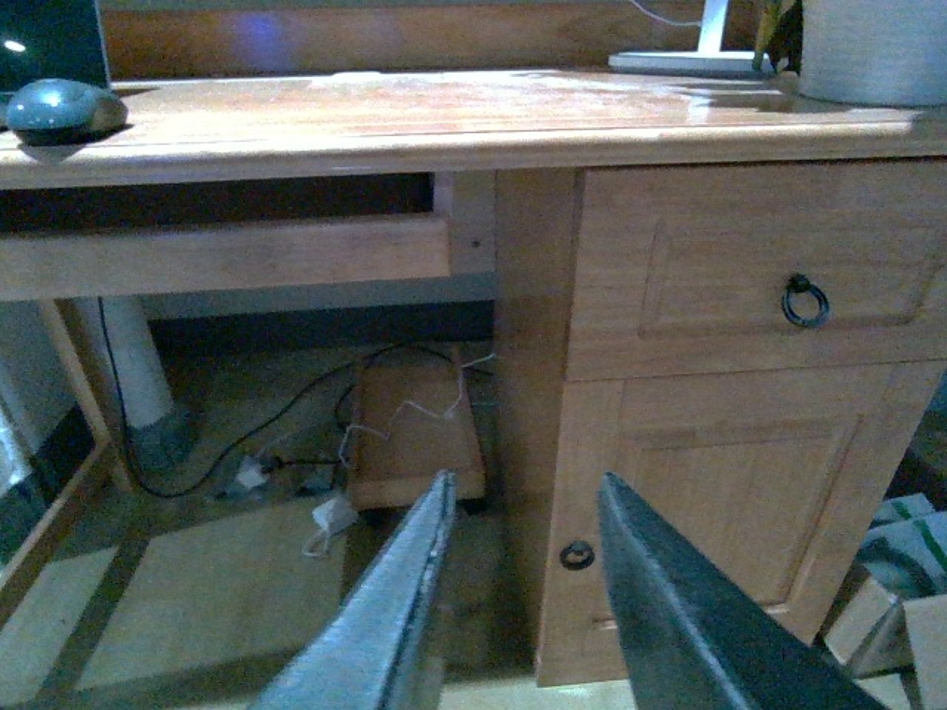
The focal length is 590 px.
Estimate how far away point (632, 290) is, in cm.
49.4
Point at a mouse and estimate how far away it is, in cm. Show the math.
Pixel: (61, 107)
Endpoints: (67, 80), (67, 144)
Apparent size = 144 - 80 = 64 px
Physical size: about 4.4 cm
Distance = focal length * physical size / apparent size = 590 * 4.4 / 64 = 40.6 cm
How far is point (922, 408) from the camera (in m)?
0.60
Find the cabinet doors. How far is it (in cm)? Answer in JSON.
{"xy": [739, 339], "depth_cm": 53.1}
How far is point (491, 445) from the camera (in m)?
1.18
